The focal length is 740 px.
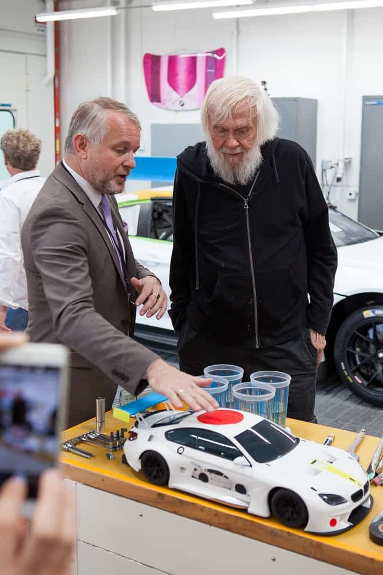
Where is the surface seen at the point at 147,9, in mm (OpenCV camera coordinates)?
(-585, -3691, 9760)

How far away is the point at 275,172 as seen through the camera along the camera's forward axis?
2.50 metres

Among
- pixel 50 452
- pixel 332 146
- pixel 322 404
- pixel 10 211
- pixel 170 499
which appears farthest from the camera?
pixel 332 146

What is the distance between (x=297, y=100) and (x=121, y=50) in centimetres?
336

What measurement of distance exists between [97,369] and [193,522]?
1.97 ft

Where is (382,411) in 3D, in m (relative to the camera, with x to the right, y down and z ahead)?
(1.21, 0.78, 4.66)

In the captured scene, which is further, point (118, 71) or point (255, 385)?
point (118, 71)

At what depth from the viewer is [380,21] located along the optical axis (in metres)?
7.82

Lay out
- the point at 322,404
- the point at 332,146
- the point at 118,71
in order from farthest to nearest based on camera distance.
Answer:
1. the point at 118,71
2. the point at 332,146
3. the point at 322,404

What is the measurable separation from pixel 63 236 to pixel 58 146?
9.63 m

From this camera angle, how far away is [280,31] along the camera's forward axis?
28.3 feet

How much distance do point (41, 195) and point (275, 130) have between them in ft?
2.94

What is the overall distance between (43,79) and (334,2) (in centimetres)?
537

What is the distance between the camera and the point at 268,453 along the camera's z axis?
68.3 inches

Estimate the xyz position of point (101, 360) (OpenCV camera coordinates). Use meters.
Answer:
(-0.22, 0.18, 1.76)

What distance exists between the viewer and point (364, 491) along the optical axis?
171 centimetres

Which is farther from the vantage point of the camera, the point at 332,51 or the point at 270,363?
the point at 332,51

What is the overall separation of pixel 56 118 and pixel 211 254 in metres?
9.22

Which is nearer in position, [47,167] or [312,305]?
[312,305]

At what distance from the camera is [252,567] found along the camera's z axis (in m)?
1.74

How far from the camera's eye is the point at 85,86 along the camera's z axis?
10756mm

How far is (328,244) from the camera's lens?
103 inches

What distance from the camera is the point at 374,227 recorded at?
26.1ft
